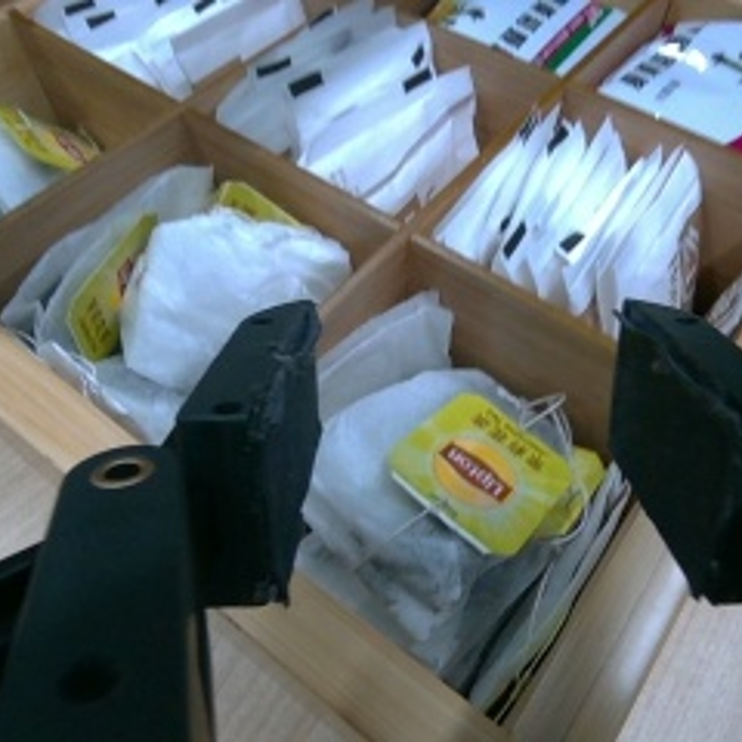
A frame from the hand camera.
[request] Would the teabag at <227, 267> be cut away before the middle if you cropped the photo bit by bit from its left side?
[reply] yes
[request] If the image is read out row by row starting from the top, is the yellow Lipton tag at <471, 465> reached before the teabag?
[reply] no
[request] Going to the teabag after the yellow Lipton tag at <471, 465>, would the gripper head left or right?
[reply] left
